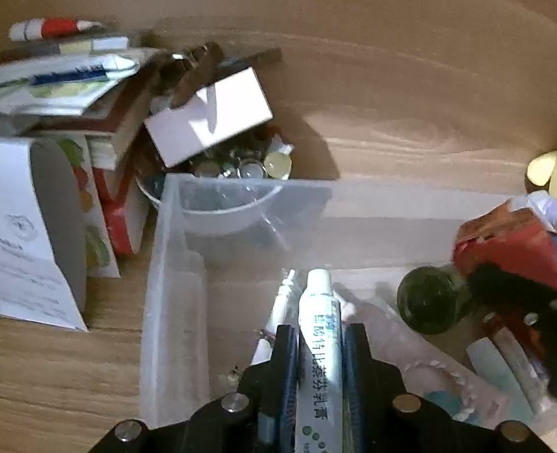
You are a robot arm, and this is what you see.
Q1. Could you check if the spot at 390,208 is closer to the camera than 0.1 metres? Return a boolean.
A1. false

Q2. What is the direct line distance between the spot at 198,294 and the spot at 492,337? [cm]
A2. ~20.0 centimetres

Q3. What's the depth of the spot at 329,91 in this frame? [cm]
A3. ~26.9 centimetres

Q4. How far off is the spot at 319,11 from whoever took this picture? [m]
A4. ~0.222 metres

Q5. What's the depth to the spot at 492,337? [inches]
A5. ~8.0 inches

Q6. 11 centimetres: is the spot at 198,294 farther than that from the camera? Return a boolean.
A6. true

